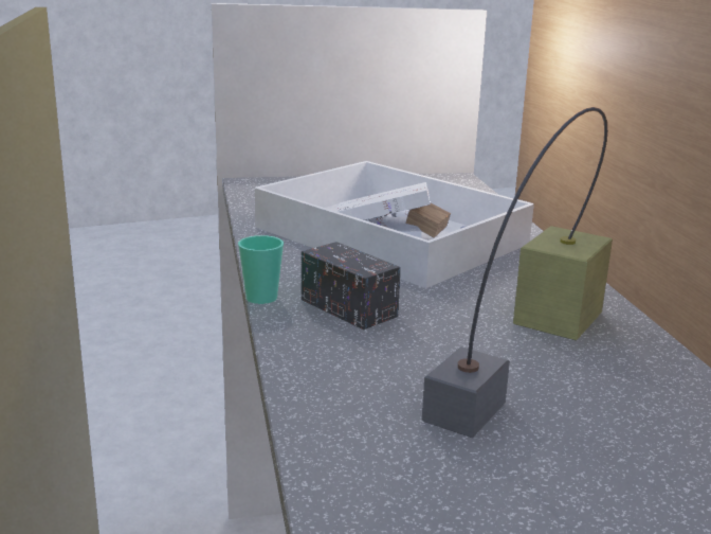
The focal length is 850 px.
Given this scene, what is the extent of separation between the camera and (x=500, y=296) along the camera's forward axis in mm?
1287

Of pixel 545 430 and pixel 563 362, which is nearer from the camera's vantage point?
pixel 545 430

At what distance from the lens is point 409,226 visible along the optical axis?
1497 mm

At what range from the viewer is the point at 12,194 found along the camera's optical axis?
1269 mm

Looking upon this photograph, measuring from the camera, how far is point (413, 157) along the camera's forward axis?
195.2cm

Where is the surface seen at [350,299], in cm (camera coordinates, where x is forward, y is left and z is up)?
(116.7, 0.6, -4.4)

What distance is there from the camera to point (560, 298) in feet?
3.739

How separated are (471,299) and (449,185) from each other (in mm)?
385

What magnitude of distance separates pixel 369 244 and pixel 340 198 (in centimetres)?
35.1

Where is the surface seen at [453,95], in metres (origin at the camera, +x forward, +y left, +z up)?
(1.917, -0.223, 0.388)

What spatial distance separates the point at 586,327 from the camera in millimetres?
1176

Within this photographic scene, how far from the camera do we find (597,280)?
1.169 m

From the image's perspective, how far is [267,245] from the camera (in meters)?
1.257

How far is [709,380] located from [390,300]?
0.428 m

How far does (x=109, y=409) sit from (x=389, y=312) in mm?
1769

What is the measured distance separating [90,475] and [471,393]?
1393mm

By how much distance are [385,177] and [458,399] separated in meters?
0.861

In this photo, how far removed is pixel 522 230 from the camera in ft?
4.860

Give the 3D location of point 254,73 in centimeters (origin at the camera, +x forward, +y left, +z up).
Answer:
(181.6, 21.5, 41.2)
